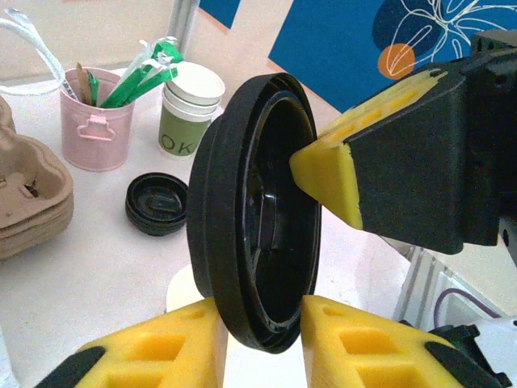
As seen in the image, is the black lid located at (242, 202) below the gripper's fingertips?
no

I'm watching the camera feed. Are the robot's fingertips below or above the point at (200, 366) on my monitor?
above

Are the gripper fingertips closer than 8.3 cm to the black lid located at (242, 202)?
yes

